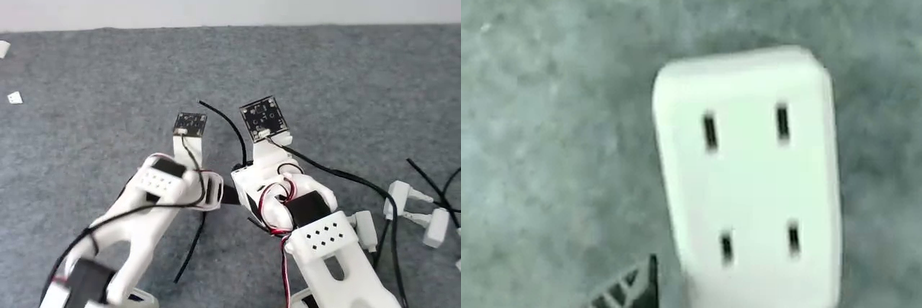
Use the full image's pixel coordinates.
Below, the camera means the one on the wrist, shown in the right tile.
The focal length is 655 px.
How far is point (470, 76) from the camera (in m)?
0.111
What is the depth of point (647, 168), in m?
0.119
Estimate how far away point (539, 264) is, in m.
0.122
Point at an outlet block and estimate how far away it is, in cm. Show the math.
Position in the image: (746, 190)
Edge pixels: (667, 207), (837, 186)
Size in the image = sqrt((837 - 667)^2 + (207 - 186)^2) = 171 px
True size ≈ 2.7 cm
Depth = focal length * true size / size in the image = 655 * 2.7 / 171 = 10.3 cm
